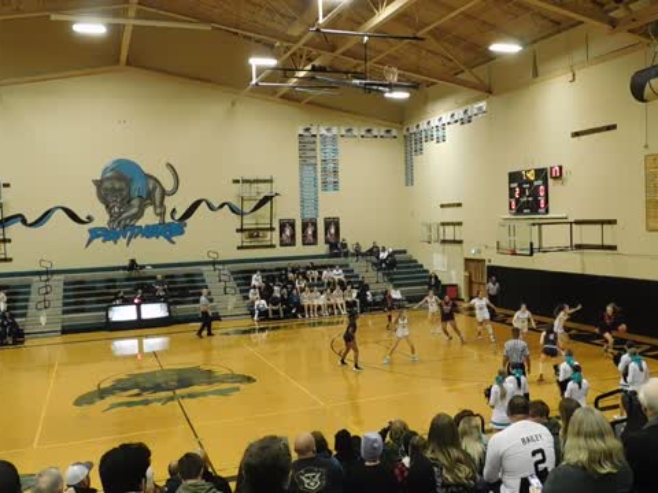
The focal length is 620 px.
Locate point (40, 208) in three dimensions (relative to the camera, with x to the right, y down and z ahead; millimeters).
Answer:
(-10980, -1437, 24085)

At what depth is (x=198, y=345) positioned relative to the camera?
17694 millimetres

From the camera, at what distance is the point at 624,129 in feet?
52.8

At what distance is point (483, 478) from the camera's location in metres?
4.24

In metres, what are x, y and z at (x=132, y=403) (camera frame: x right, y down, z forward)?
(-3.65, 2.92, 11.69)

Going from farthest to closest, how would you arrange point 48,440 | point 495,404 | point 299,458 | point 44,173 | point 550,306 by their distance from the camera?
point 44,173 → point 550,306 → point 48,440 → point 495,404 → point 299,458

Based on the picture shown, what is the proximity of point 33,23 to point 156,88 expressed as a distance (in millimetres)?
4819

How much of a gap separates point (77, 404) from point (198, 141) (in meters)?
16.1

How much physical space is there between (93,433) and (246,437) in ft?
8.41

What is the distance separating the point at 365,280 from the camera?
25804 millimetres

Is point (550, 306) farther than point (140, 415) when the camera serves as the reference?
Yes

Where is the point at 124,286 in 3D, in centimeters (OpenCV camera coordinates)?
(-765, 151, 2351)

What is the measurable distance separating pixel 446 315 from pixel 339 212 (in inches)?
499

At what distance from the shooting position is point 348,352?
1534 cm

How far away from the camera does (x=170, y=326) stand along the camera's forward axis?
21.7m

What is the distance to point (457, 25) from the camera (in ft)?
63.9

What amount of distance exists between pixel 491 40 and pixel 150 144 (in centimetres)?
1389

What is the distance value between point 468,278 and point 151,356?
12.6 meters

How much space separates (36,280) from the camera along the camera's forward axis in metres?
23.6

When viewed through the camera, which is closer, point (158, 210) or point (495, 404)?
point (495, 404)

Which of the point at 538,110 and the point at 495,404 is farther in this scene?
the point at 538,110

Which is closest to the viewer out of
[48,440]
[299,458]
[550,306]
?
[299,458]

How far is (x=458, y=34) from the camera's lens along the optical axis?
20.3 m
